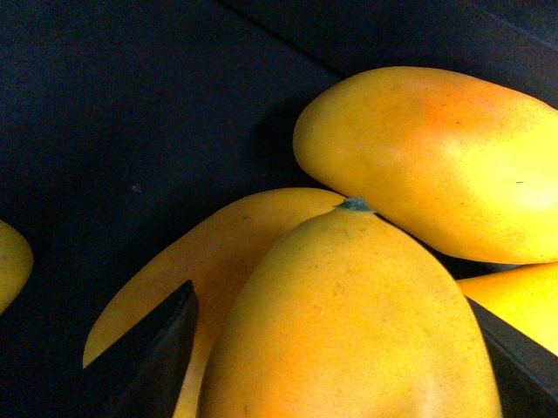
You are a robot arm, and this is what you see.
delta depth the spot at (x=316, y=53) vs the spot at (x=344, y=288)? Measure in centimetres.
10.1
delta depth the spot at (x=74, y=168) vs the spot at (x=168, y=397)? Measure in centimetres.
8.2
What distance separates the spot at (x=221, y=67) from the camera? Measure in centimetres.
16.7
